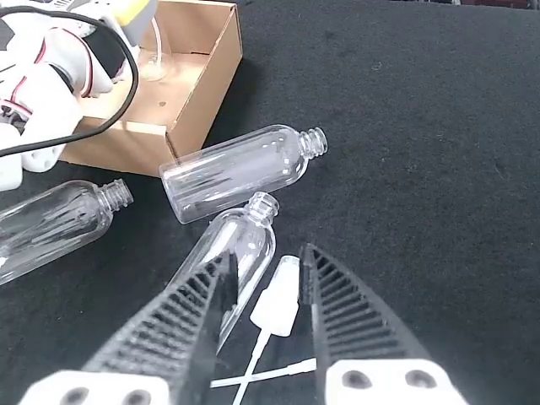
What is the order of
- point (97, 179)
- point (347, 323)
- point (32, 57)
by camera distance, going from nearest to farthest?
point (347, 323), point (32, 57), point (97, 179)

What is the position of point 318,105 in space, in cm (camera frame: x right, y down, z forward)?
(3.3, -7.7, 30.1)

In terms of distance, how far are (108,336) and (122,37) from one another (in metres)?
0.178

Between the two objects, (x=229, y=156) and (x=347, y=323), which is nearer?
(x=347, y=323)

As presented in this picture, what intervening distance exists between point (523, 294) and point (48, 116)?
27.4cm

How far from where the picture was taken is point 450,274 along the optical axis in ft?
0.734

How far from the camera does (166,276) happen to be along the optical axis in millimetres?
235

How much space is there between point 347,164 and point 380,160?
0.023 metres

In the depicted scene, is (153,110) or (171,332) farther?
(153,110)

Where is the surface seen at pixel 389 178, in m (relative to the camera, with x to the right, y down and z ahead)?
(0.077, -0.017, 0.261)

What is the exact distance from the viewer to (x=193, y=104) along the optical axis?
0.837 feet

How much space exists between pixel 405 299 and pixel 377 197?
0.230ft

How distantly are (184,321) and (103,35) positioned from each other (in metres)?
0.195

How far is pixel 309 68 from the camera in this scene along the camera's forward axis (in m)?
0.324

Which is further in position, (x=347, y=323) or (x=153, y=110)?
(x=153, y=110)

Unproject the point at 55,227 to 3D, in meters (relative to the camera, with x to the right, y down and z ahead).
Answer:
(-0.135, 0.015, 0.233)

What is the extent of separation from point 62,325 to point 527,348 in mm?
259

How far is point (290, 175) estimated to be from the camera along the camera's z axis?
0.248 meters

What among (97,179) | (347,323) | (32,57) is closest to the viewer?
(347,323)

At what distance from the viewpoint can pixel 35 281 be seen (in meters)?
0.239

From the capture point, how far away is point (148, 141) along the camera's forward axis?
0.780 ft

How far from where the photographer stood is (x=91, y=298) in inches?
9.09

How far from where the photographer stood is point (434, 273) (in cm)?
22.5
